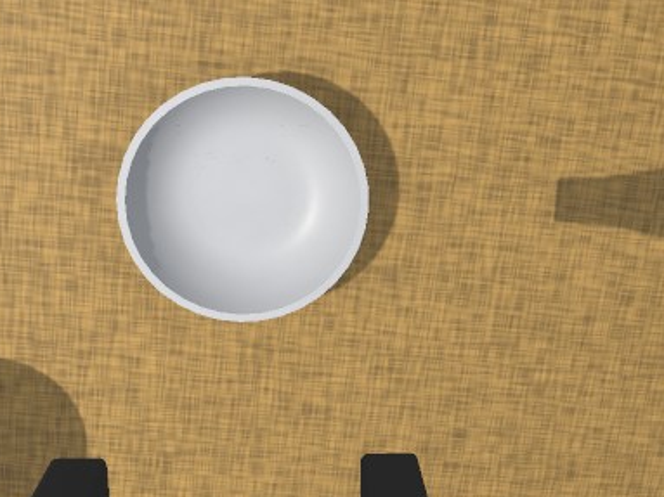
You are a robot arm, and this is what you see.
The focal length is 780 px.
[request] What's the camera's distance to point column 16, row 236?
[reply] About 296 mm.
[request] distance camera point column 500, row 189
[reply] About 309 mm.
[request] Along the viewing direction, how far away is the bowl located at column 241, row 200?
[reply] About 297 mm.
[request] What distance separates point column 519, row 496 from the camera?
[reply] About 350 mm.
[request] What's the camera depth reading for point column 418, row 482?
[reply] About 105 mm.
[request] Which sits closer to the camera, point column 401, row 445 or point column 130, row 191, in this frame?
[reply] Point column 130, row 191.
